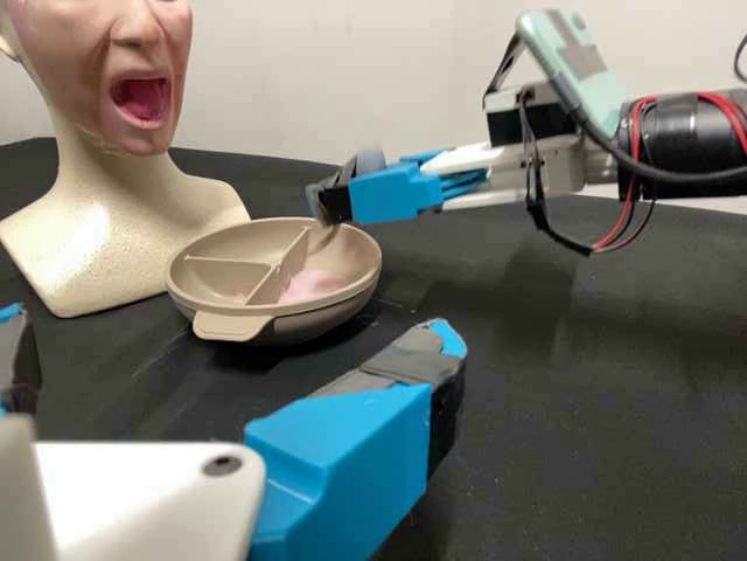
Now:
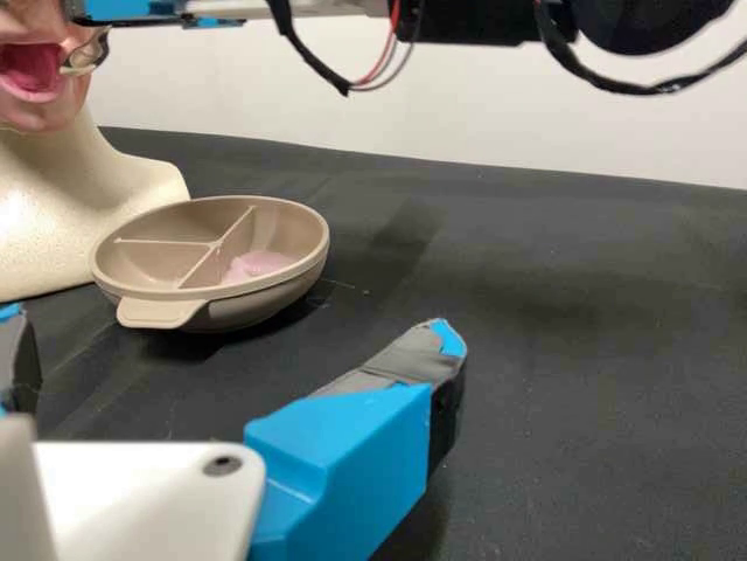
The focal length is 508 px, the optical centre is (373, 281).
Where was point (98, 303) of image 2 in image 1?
[169, 314]
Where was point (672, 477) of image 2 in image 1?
[716, 502]
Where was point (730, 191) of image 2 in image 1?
out of view
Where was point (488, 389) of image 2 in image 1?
[535, 410]
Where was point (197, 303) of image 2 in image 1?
[264, 318]
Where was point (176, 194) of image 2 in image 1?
[238, 215]
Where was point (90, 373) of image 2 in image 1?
[165, 380]
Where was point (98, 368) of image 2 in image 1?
[172, 376]
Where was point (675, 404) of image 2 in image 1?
[719, 432]
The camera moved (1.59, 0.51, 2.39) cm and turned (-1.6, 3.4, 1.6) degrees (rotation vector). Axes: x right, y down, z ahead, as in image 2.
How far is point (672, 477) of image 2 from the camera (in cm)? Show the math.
Same point in image 1: (716, 502)
Lens distortion: small
Without the rotation = (716, 502) rotated by (1.6, -3.4, -1.6) degrees = (676, 469)
Parallax in y = 469 - 477 = -8 px, too small to triangulate
Estimated depth: about 25.4 cm
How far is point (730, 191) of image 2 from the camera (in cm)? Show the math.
Same point in image 1: out of view, so can't triangulate
Estimated depth: about 55.1 cm
